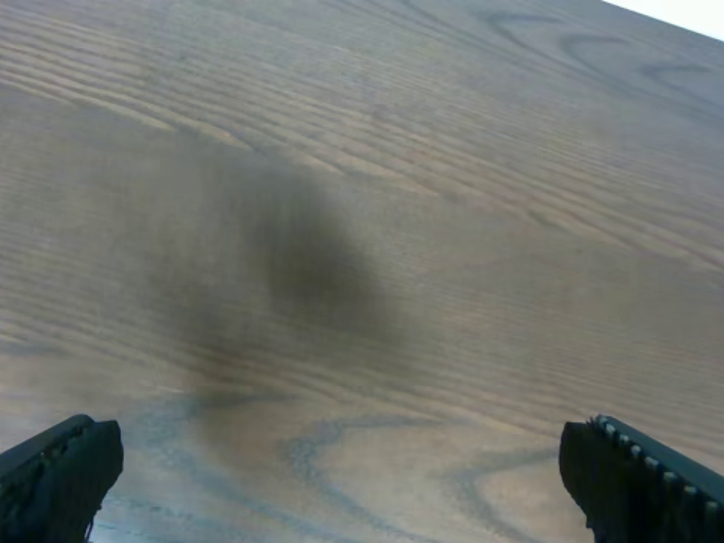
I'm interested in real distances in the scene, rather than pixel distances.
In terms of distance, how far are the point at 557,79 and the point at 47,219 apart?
0.488m

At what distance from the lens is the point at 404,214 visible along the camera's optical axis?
39.7 centimetres

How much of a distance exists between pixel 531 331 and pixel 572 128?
8.99 inches

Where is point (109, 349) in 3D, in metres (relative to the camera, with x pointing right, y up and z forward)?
(-0.158, -0.048, 0.299)

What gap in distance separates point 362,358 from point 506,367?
0.109 meters

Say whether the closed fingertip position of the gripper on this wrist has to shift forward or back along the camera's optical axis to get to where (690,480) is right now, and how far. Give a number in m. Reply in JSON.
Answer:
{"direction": "back", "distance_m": 0.024}

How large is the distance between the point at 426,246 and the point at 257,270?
0.134 m

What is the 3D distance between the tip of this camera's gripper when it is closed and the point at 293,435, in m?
0.227

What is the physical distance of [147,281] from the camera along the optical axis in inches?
12.66

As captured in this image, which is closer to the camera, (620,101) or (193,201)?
(193,201)

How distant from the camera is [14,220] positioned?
1.032 ft

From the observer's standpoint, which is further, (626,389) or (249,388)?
(626,389)

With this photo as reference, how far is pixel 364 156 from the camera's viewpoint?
410 millimetres

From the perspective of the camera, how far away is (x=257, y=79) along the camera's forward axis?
41.4cm

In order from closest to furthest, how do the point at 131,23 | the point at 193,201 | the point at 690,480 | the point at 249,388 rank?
the point at 690,480
the point at 249,388
the point at 193,201
the point at 131,23

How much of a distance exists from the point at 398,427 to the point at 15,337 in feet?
0.808

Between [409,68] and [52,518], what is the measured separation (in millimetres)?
462

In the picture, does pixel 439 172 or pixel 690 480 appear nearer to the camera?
pixel 690 480

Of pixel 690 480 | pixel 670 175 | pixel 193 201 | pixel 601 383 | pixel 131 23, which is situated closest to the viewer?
pixel 690 480

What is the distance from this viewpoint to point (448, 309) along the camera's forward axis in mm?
372

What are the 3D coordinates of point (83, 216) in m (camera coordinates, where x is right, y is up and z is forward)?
(-0.191, 0.038, 0.328)

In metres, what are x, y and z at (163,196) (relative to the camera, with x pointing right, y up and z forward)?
(-0.144, 0.054, 0.349)

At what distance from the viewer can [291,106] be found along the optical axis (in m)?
0.412

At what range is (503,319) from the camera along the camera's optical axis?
382 millimetres

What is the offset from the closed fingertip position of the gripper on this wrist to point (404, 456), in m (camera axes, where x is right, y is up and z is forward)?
(0.032, -0.087, 0.225)

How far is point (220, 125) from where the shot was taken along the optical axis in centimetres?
38.6

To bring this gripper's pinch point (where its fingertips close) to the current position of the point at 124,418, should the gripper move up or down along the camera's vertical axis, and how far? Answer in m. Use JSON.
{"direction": "down", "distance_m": 0.054}
